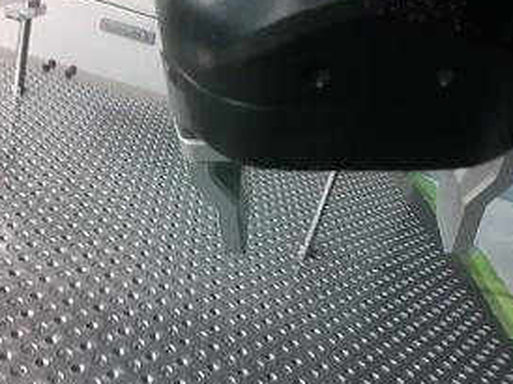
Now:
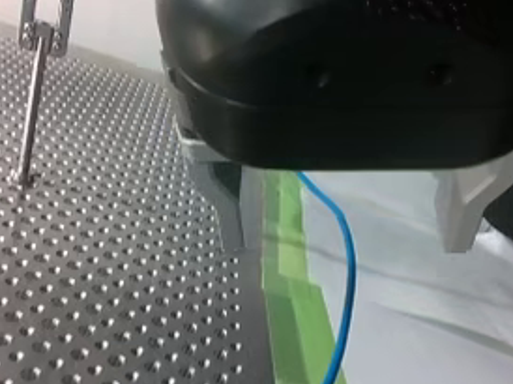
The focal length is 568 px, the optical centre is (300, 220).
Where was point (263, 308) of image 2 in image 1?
out of view
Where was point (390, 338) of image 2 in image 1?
out of view
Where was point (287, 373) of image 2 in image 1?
out of view
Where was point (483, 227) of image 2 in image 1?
out of view
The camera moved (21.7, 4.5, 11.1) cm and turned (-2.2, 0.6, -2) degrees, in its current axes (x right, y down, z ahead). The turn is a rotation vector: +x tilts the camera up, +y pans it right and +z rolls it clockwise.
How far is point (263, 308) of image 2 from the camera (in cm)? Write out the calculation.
Same point in image 1: out of view, so can't triangulate
Depth ~ 41.1 cm
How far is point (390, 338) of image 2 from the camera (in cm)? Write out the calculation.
Same point in image 1: out of view, so can't triangulate
Depth ~ 44.2 cm
